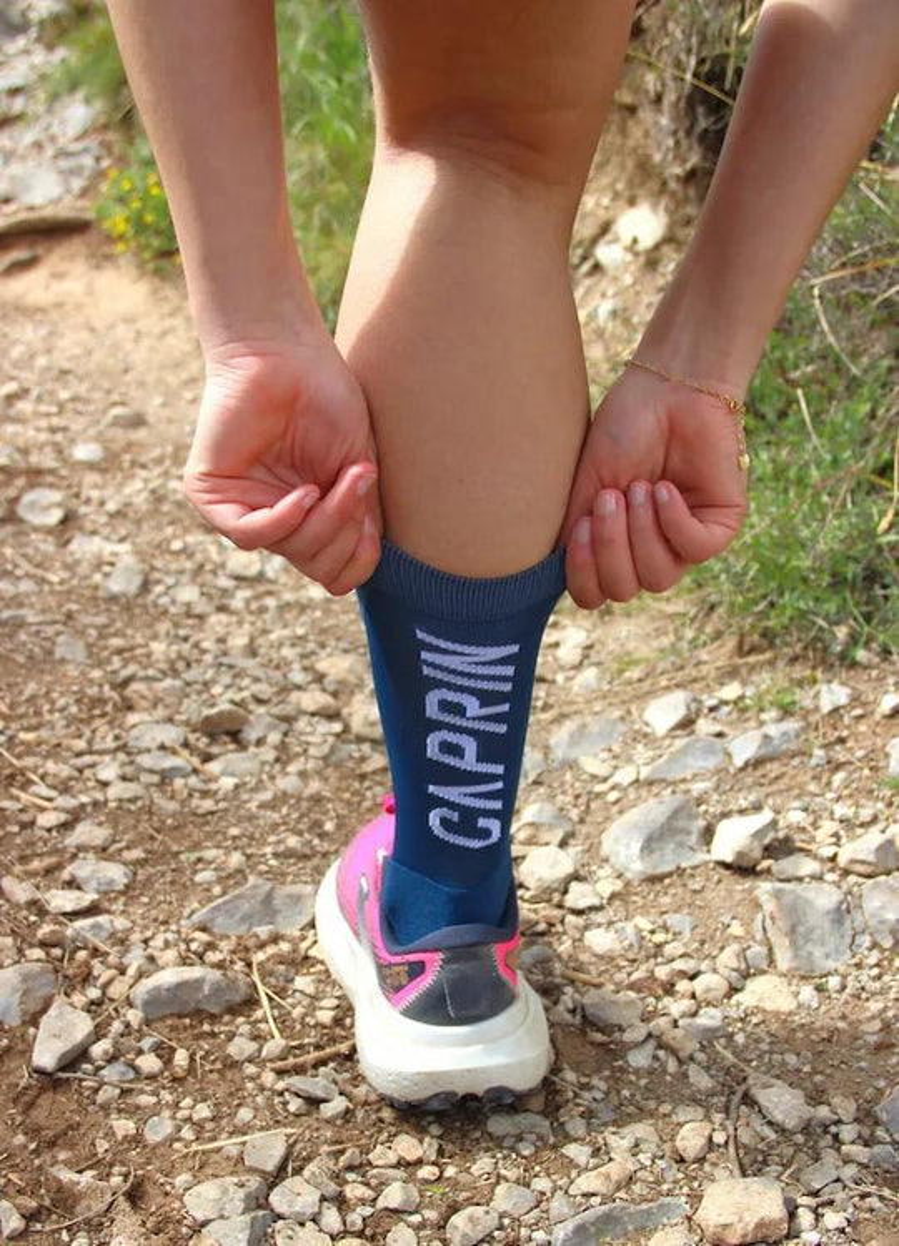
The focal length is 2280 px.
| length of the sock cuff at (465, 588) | 98 mm |
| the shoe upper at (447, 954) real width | 83 mm |
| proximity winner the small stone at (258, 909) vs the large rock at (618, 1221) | the large rock |
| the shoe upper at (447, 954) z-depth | 1202 mm |
